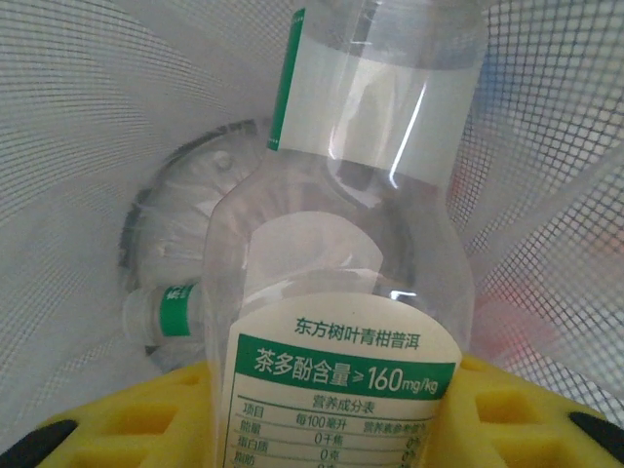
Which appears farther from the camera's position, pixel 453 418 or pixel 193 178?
pixel 193 178

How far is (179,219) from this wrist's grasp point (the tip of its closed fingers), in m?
0.218

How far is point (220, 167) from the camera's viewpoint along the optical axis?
28.5 centimetres

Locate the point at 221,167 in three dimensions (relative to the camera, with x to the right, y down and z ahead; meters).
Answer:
(-0.067, -0.049, 0.285)

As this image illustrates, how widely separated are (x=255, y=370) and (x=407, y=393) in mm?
27

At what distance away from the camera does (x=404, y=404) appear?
0.068 meters

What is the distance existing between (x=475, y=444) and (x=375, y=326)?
22 mm

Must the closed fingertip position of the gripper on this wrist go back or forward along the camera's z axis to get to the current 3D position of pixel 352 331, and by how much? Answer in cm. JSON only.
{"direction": "back", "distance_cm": 2.8}

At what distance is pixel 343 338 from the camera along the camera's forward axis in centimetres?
6.5

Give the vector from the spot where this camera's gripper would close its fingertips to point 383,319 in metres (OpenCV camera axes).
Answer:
(0.011, -0.020, -0.028)

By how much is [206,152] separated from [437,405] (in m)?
0.255

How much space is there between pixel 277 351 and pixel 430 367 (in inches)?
1.09

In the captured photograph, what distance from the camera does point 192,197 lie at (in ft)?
0.928

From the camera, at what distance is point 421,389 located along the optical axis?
68 mm

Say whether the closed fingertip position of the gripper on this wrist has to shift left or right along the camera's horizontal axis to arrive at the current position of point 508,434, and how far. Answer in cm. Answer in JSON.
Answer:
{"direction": "right", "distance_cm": 2.8}

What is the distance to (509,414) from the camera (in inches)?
2.79

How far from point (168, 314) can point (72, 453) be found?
0.705ft

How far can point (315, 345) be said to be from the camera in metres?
0.065

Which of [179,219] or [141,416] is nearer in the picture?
[141,416]

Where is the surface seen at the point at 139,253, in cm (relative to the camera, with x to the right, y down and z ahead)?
(-12.7, 1.5, 28.0)

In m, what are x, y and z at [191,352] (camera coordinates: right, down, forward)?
(-0.086, 0.085, 0.272)

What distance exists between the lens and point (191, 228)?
0.929ft

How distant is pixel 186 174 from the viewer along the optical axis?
0.283 m

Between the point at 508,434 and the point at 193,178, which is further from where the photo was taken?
the point at 193,178

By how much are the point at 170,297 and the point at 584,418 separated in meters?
0.244
